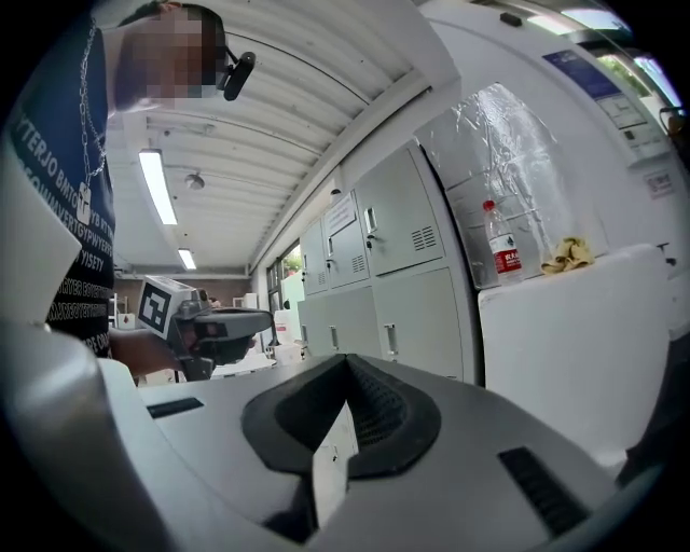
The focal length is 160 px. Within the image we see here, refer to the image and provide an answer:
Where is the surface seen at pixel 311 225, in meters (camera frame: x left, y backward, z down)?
(0.228, -0.998, -0.309)

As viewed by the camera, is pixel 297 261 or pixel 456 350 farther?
pixel 297 261

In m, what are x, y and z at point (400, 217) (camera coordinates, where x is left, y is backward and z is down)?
(-0.183, -0.526, -0.196)

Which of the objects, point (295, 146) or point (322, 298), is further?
point (295, 146)

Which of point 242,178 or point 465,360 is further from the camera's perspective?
point 242,178

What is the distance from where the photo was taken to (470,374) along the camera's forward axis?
0.341 metres

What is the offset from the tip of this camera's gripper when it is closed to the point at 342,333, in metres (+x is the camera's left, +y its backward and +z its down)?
(0.014, -0.594, 0.212)

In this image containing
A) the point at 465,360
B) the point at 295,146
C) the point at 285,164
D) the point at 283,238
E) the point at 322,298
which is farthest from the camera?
the point at 283,238

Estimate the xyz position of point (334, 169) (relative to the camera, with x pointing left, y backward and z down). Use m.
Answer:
(0.132, -1.583, -1.133)

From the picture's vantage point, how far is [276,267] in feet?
12.749

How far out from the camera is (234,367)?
59.23 inches

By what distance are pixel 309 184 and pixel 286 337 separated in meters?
2.017

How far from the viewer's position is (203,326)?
15.7cm

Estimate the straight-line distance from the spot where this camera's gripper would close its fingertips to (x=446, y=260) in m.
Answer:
0.432

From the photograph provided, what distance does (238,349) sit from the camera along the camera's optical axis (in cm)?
21.0

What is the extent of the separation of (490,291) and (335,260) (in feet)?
2.106

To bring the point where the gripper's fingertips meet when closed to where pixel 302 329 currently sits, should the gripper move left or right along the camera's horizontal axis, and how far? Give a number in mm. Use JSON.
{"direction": "left", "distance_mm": 266}

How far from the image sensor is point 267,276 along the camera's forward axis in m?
4.289

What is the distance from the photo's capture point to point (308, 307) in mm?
903

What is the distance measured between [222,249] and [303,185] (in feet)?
9.774

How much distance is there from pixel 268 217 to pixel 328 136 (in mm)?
1803

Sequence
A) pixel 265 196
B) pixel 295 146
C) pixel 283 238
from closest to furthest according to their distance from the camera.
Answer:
pixel 295 146 < pixel 265 196 < pixel 283 238

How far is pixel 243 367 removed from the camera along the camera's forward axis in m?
1.514

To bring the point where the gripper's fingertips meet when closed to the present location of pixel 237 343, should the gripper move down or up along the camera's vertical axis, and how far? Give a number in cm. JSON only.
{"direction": "down", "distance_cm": 5.0}

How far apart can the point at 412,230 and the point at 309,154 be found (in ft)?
5.726

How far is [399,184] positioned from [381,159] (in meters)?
0.888

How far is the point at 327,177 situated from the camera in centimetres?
169.4
